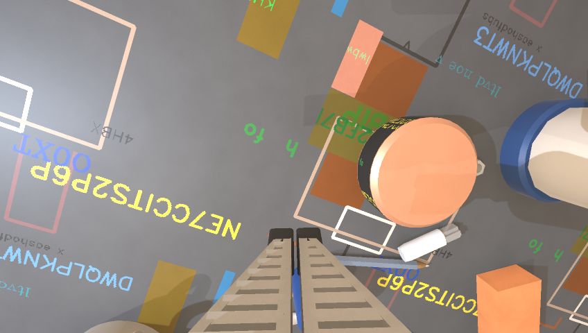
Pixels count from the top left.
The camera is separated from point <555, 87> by 219 millimetres.
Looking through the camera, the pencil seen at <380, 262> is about 228 millimetres away.
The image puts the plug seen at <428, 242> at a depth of 225 millimetres.
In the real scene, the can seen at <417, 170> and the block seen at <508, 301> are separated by 172 millimetres, point to point.
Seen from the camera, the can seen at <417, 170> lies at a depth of 183 millimetres.
